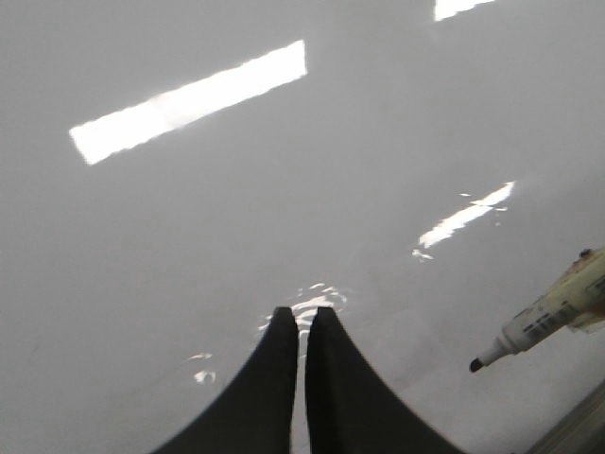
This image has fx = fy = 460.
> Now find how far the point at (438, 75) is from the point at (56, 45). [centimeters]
28.6 cm
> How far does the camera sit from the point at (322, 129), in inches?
13.5 in
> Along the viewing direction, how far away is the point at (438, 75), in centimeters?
38.3 cm
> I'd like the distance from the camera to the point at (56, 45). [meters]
0.323 m
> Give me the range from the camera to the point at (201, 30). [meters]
0.353 m
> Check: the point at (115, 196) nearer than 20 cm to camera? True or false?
False
